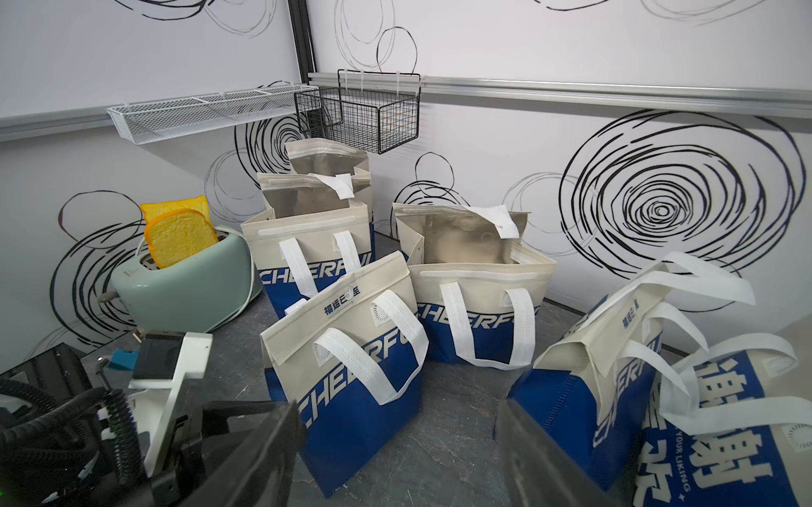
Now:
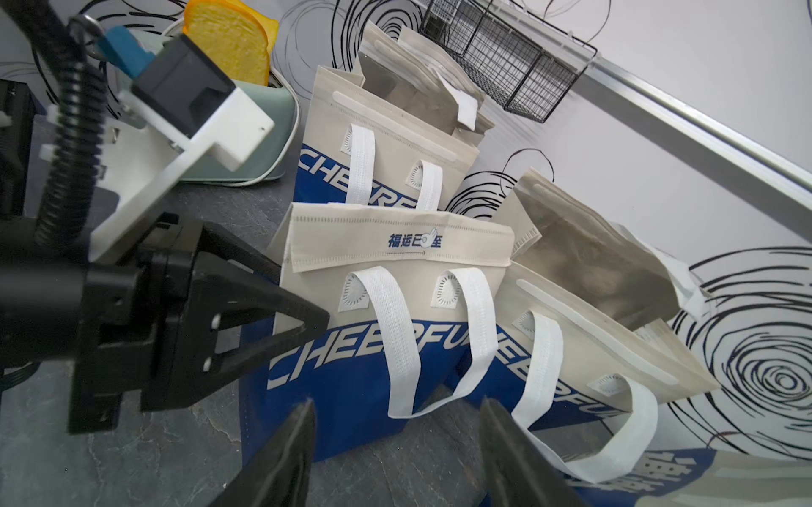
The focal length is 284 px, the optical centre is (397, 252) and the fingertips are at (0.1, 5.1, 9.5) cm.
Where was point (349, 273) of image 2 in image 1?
[313, 343]
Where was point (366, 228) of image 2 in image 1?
[307, 316]
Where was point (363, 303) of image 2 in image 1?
[331, 354]
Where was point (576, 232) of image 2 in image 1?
[448, 217]
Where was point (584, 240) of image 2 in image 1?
[456, 218]
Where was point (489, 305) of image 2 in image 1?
[403, 307]
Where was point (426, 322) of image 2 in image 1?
[380, 337]
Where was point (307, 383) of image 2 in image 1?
[328, 416]
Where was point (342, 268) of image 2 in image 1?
[307, 344]
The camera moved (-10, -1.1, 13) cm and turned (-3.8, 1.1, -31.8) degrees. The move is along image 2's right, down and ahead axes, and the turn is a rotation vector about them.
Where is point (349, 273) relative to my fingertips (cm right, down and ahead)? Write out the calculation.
Match in image 1: (313, 343)
Lens distortion: small
Corrected for the turn = (313, 343) rotated by (3.8, -1.1, 31.8) degrees = (278, 266)
Disparity in x = 278 - 349 = -71 px
Pixels from centre = 278 - 397 = -119 px
Depth = (focal length · move right - pixels from centre · move ahead) / disparity = (284 · (-10) - (-119) · 13) / (-71) = (-2840 - (-1547)) / (-71) = -1293 / (-71) = 18.2 cm
Right of the camera = (x - centre x) · depth / focal length = (349 - 397) · 18.2 / 284 = -3.1 cm
Down from the camera = (y - centre y) · depth / focal length = (273 - 252) · 18.2 / 284 = 1.3 cm
Offset = (right, down, depth) - fingertips = (-3.1, 1.3, 18.2) - (0.1, 5.1, 9.5) = (-3.2, -3.8, 8.7) cm
Between the fingers? no
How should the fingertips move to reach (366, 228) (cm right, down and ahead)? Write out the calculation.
Match in image 1: (307, 316)
Lens distortion: small
Corrected for the turn = (307, 316) rotated by (3.8, -1.1, 31.8) degrees = (287, 240)
Disparity in x = 287 - 366 = -79 px
Pixels from centre = 287 - 397 = -110 px
Depth = (focal length · move right - pixels from centre · move ahead) / disparity = (284 · (-10) - (-110) · 13) / (-79) = (-2840 - (-1430)) / (-79) = -1410 / (-79) = 17.8 cm
Right of the camera = (x - centre x) · depth / focal length = (366 - 397) · 17.8 / 284 = -1.9 cm
Down from the camera = (y - centre y) · depth / focal length = (228 - 252) · 17.8 / 284 = -1.5 cm
Offset = (right, down, depth) - fingertips = (-1.9, -1.5, 17.8) - (0.1, 5.1, 9.5) = (-2.0, -6.6, 8.3) cm
Between the fingers? no
